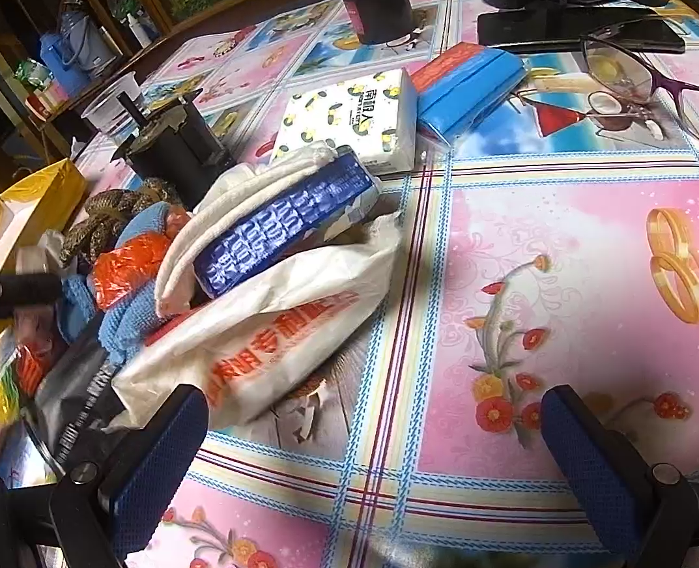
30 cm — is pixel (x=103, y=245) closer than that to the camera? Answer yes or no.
yes
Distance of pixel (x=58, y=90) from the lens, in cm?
138.7
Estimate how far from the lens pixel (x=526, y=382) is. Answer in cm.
11.9
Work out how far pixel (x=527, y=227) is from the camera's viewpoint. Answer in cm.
15.3
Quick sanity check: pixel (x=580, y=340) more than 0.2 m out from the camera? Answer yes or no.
no
